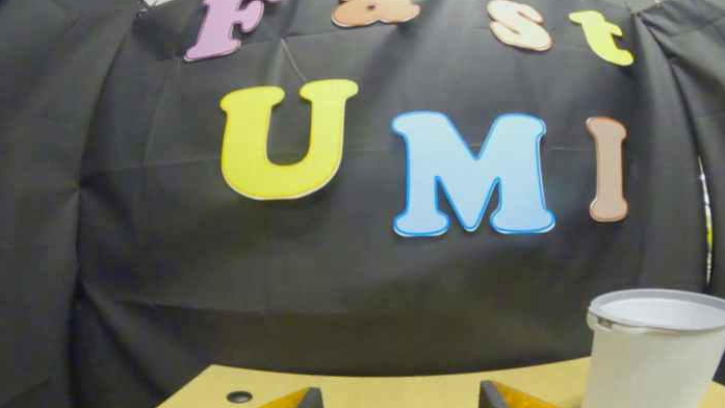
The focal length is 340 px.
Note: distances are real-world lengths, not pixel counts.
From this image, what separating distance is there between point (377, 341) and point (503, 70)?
94.5cm

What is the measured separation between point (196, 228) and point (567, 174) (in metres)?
1.034

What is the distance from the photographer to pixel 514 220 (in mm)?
788

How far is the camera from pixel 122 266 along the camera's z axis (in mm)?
800

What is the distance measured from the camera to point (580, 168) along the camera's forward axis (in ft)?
2.658

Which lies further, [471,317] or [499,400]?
[471,317]

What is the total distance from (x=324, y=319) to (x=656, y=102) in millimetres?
1391

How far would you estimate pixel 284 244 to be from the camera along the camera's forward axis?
2.635 ft

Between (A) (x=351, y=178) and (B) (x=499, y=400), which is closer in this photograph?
(B) (x=499, y=400)

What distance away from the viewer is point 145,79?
0.915 metres

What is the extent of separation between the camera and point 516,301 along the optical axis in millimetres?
758

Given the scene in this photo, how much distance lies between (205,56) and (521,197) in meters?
1.092

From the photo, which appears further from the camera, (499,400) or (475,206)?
(475,206)

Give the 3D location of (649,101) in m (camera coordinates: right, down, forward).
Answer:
(1.011, -0.474, 0.816)

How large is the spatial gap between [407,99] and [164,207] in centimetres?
74.9

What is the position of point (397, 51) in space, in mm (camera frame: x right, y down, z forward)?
(92, -520, 895)

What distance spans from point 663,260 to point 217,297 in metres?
1.363

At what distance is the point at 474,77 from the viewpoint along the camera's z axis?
0.868 m

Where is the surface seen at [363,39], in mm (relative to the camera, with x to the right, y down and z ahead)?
(-10, -579, 911)

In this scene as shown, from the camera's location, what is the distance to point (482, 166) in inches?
32.10

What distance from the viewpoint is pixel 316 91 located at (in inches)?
34.36
